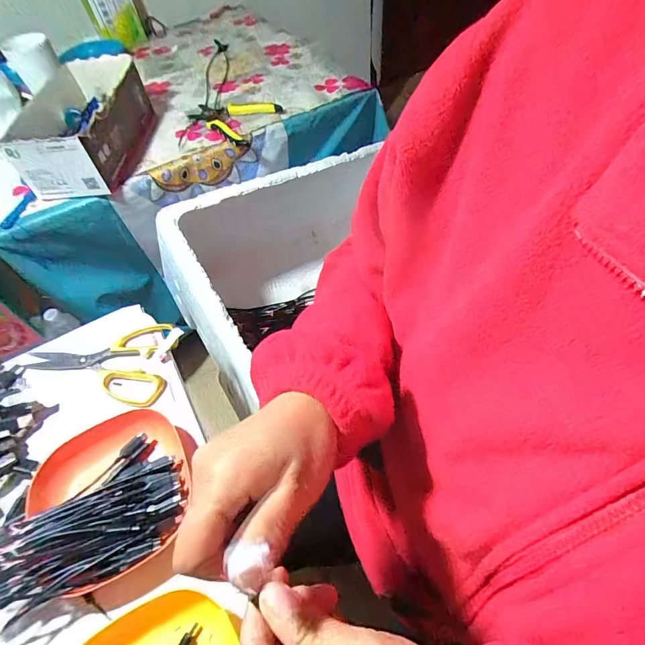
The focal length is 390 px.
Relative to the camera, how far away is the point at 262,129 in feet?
2.244

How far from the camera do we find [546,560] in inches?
7.72

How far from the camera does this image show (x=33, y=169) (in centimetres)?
55.9

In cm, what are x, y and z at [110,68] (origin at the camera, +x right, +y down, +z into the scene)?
(-35.5, -42.5, 66.0)

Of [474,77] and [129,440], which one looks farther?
[129,440]

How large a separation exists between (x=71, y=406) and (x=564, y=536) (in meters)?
0.460

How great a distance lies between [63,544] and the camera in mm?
321

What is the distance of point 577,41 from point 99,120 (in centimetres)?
62.0

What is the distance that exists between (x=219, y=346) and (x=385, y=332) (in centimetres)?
33.6

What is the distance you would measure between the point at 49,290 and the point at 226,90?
48.2 cm

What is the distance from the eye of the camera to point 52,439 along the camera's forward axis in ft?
1.366

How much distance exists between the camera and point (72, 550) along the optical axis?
0.321 m

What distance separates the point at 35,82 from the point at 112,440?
0.691m

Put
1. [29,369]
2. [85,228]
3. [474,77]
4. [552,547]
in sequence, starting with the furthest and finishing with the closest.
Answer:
[85,228], [29,369], [474,77], [552,547]

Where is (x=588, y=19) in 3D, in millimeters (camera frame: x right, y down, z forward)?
(122, -139, 181)

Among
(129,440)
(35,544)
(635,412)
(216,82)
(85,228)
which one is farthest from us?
(216,82)

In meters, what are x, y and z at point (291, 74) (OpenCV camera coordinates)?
(-0.061, -0.487, 0.772)

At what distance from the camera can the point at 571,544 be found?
0.619ft

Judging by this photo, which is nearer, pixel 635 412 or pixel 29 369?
pixel 635 412

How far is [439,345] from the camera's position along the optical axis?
24.6cm

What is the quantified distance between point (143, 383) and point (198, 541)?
0.933ft

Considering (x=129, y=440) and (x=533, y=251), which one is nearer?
(x=533, y=251)

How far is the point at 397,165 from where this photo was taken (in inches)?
9.54
